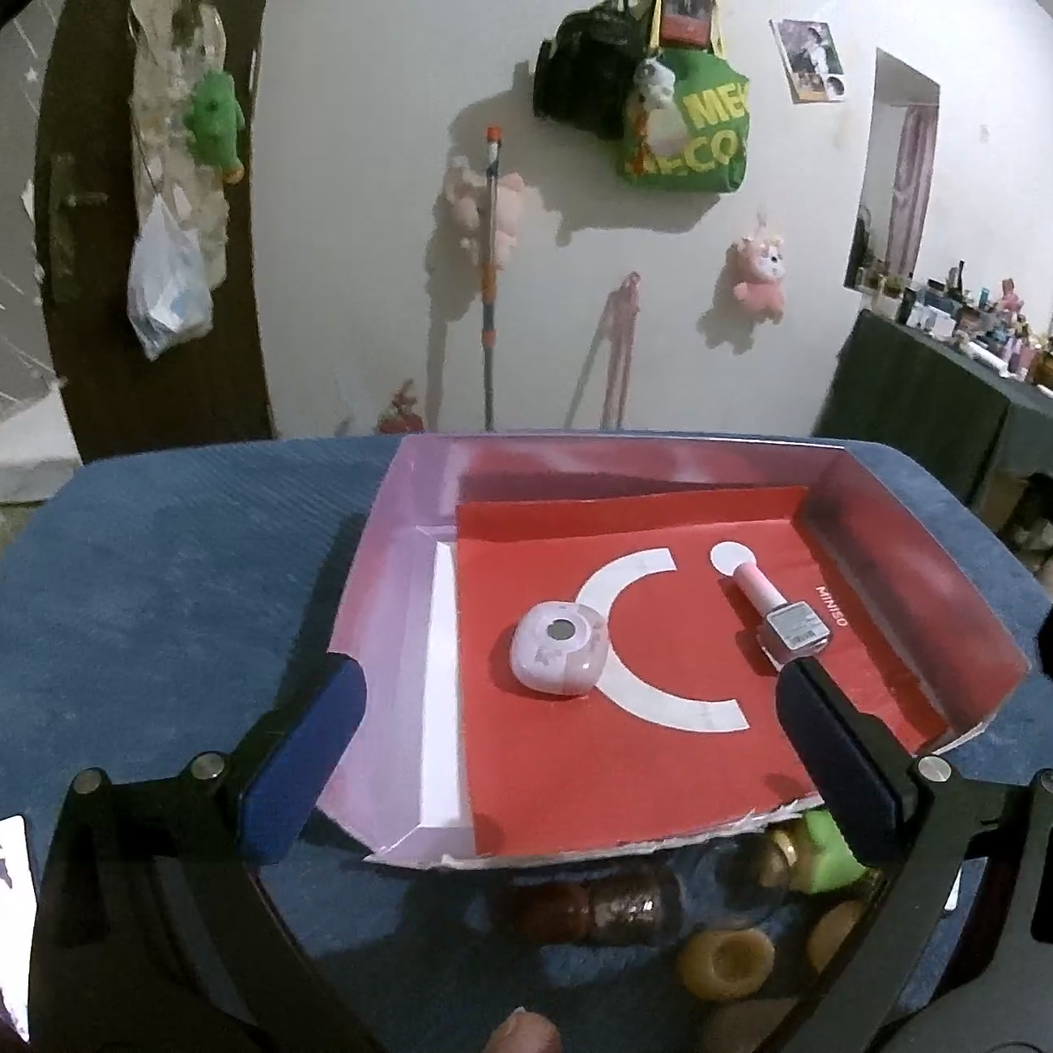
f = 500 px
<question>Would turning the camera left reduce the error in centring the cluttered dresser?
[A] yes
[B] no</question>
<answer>[B] no</answer>
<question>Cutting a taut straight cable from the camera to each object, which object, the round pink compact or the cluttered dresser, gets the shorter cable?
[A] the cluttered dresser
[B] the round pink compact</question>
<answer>[B] the round pink compact</answer>
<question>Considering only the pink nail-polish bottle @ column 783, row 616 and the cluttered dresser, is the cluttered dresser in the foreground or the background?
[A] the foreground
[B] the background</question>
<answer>[B] the background</answer>
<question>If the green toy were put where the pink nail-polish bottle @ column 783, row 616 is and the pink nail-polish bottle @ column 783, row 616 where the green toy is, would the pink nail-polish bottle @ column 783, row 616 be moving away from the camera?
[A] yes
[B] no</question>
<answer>[B] no</answer>
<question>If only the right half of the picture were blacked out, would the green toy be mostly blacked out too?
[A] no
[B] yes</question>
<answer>[B] yes</answer>
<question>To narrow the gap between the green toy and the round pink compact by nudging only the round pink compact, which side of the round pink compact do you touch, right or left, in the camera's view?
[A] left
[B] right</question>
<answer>[A] left</answer>
